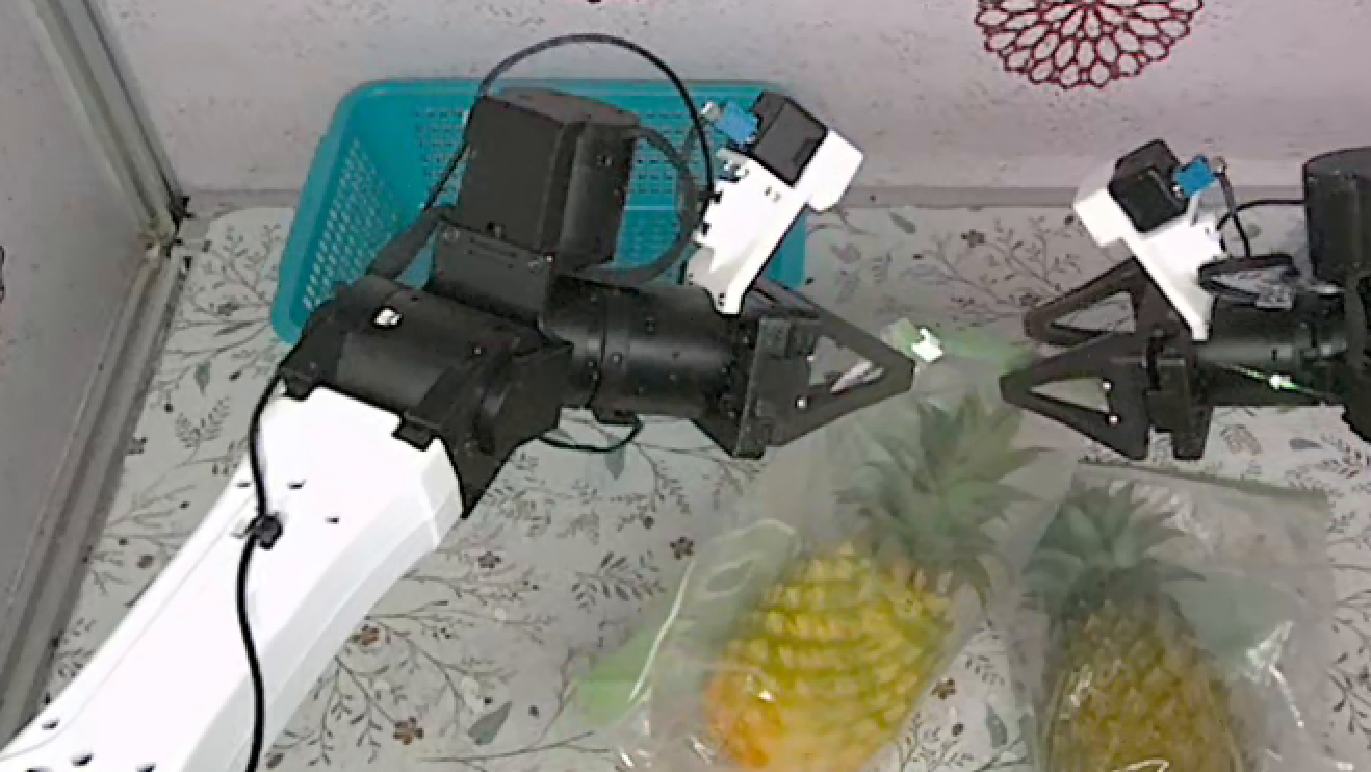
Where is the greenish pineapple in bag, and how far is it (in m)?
(1145, 687), 0.856 m
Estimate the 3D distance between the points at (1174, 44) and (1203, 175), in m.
0.505
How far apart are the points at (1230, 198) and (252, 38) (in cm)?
77.3
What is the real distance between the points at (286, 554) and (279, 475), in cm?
3.1
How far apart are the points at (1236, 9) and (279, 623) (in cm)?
89.5
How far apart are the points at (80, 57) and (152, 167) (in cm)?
12.6
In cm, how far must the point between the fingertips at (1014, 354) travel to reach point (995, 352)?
2.5
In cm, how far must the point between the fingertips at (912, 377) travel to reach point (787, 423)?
7.4
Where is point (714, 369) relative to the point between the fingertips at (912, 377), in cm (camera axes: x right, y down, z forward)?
-8.6, -0.5, -6.7
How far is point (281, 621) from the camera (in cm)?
48.0
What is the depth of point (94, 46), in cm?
112.9
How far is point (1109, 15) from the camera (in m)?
1.168
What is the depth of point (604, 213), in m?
0.608
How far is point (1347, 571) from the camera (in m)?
1.023
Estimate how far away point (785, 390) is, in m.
0.638
